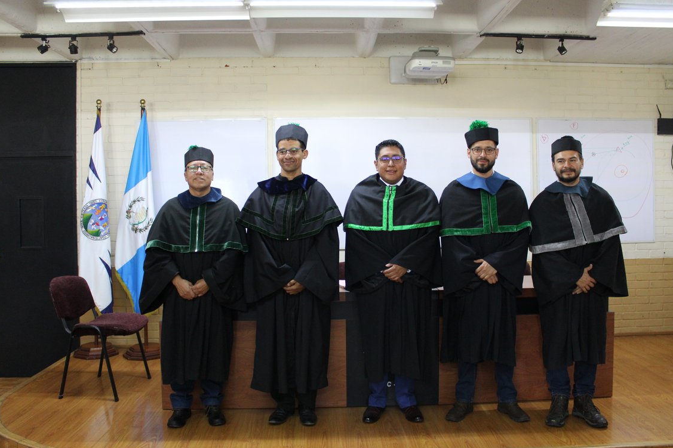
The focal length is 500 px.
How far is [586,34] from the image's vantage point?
434 cm

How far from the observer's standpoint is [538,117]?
504 centimetres

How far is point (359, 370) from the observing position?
325 cm

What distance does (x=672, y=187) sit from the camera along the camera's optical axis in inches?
204

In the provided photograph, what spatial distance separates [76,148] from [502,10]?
160 inches

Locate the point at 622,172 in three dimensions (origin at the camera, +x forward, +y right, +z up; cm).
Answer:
(513, 297, 53)

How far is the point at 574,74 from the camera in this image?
201 inches

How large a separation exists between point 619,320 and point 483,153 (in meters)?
3.22

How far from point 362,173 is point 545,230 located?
2198 mm

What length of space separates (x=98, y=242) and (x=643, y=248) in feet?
17.8

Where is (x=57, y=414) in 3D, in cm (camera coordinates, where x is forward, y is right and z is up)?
(328, -181, -124)

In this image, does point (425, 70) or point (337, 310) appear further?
point (425, 70)

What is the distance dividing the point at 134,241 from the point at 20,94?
6.16 feet

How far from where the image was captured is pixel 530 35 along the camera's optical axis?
4.38 meters

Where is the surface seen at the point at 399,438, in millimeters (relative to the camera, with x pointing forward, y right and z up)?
(2826, 355, -1212)

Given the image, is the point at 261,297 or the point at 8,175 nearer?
the point at 261,297

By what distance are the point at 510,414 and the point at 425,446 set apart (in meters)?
0.65

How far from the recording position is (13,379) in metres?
4.86

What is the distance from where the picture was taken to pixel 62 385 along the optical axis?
3.53 m

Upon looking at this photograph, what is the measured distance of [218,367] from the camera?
306 cm

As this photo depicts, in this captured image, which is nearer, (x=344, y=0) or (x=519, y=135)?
(x=344, y=0)
